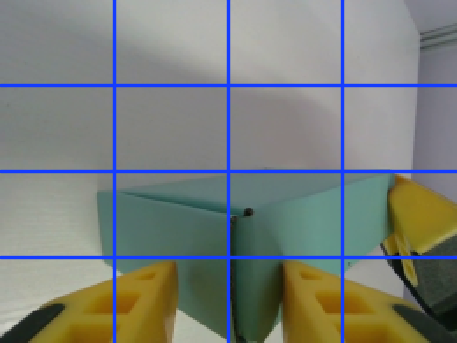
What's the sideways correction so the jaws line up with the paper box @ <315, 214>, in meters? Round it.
0.03 metres to the right
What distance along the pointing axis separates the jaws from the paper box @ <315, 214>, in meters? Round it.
0.02 metres
